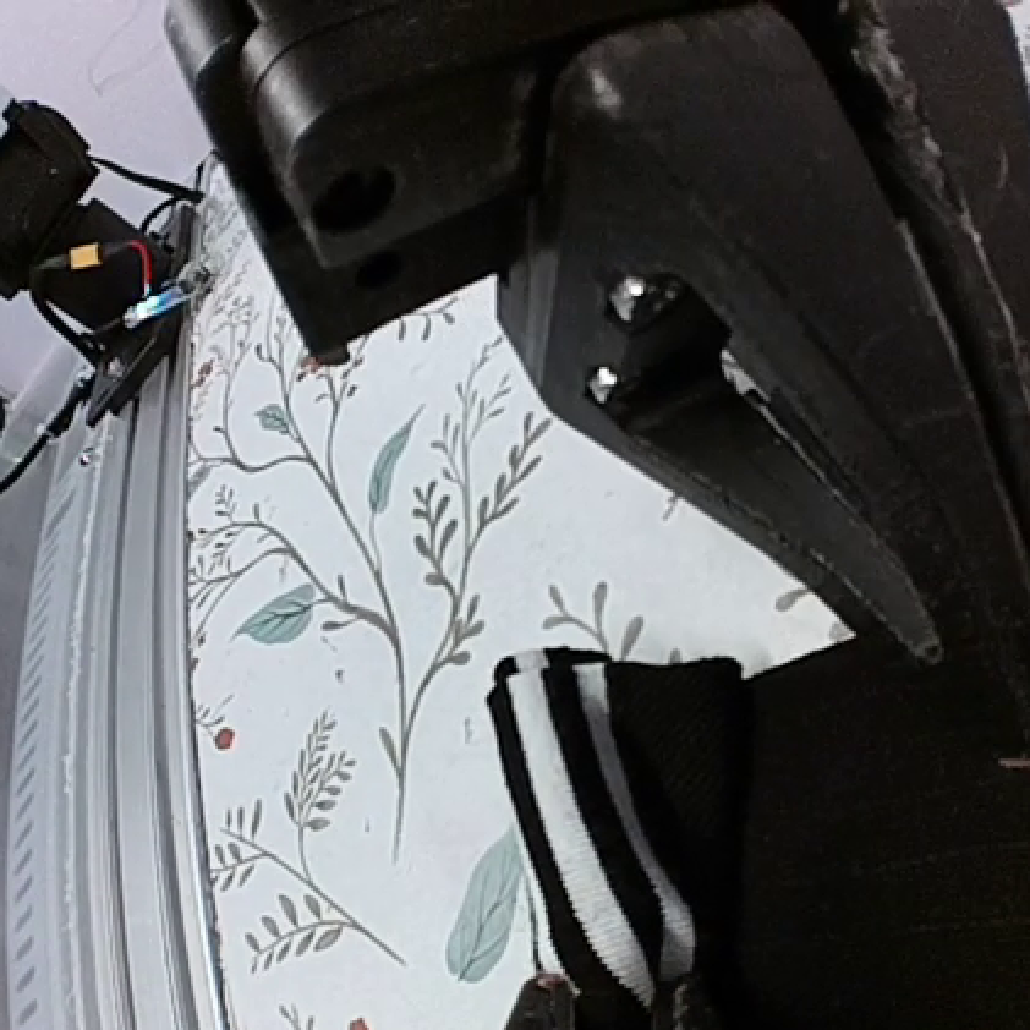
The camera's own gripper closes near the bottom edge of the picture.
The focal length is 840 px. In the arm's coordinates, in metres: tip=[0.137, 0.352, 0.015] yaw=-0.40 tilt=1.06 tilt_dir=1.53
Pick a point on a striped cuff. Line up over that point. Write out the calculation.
Striped cuff: at (590, 847)
Where the gripper would land: (662, 1006)
Gap right in the image ≈ 0.005 m, after correcting for the viewing angle (in raw pixels, the point is left of the landing spot)
Gap up in the image ≈ 0.018 m
Image right, in the arm's axes = (cos(yaw), sin(yaw)) = (cos(-0.40), sin(-0.40)) = (0.921, -0.389)
Image up, in the arm's axes = (-sin(yaw), cos(yaw)) = (0.389, 0.921)
Move = gap right * image right + gap up * image up = 0.005 * (0.921, -0.389) + 0.018 * (0.389, 0.921) = (0.012, 0.015) m
Target = tip + move = (0.137, 0.352) + (0.012, 0.015) = (0.149, 0.367) m
Length of the move = sqrt(0.012^2 + 0.015^2) = 0.019 m
Lined up before moving (within 0.02 m)? 0.019 < 0.02, so yes
